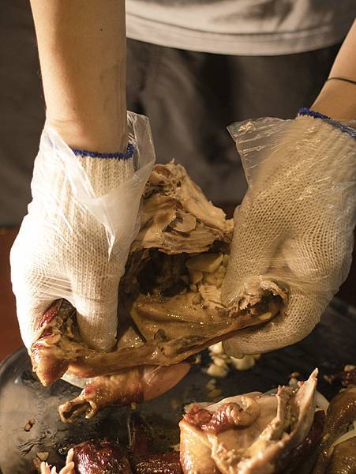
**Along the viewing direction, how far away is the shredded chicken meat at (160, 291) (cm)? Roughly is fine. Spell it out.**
ninety-five centimetres

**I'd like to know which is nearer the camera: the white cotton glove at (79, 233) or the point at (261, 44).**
the white cotton glove at (79, 233)

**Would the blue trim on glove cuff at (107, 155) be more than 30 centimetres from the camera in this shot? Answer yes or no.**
yes

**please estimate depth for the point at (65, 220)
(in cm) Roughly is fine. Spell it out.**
eighty-two centimetres

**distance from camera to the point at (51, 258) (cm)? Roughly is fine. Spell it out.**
eighty-four centimetres

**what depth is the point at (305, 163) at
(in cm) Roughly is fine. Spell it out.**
ninety centimetres

